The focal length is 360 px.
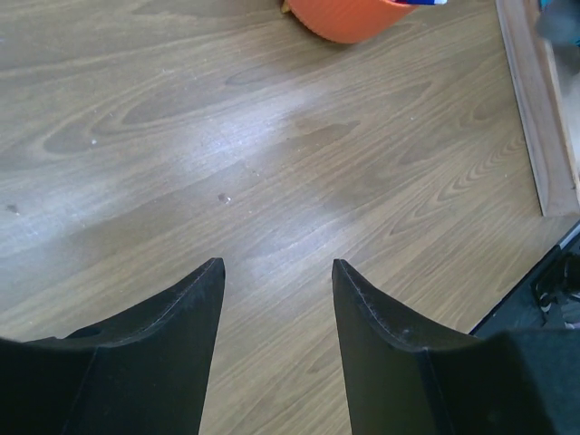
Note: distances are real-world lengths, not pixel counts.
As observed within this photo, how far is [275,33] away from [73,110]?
0.194 m

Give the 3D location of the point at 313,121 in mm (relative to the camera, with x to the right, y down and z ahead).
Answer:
(21, -102, 361)

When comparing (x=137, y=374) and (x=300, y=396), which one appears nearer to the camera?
(x=137, y=374)

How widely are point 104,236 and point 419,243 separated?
0.339 m

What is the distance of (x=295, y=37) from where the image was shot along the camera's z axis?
0.353m

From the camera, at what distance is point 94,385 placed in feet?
0.175

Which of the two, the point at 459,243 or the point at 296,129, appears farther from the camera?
the point at 459,243

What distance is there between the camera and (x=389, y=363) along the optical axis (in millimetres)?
63

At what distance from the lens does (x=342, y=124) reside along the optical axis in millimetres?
379

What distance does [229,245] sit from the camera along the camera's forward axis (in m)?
0.317

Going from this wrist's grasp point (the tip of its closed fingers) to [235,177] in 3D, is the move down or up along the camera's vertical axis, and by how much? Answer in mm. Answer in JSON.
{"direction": "up", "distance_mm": 59}

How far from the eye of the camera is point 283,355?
13.44 inches

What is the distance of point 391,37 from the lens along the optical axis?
414mm

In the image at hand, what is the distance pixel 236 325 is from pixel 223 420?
8.4 cm

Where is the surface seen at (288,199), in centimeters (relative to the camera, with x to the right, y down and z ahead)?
(-0.4, -2.1, 34.6)

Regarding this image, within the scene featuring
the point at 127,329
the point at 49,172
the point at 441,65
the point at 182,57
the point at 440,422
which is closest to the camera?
the point at 440,422

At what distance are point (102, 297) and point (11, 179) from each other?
104 millimetres

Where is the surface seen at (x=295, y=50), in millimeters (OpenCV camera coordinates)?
(4, -171, 353)

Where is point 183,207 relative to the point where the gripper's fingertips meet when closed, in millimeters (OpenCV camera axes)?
(-85, -31, 149)

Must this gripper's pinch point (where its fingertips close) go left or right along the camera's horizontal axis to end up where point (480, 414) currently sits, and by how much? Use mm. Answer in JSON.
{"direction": "right", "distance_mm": 27}

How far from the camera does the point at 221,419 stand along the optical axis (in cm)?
31.2

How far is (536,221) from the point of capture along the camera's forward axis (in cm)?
55.8

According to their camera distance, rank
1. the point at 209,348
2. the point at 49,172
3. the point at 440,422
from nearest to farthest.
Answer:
1. the point at 440,422
2. the point at 209,348
3. the point at 49,172

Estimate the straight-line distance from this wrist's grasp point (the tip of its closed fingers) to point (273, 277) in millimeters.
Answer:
192

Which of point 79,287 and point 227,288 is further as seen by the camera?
point 227,288

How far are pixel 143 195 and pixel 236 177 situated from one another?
81 mm

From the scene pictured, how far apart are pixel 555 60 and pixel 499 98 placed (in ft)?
0.290
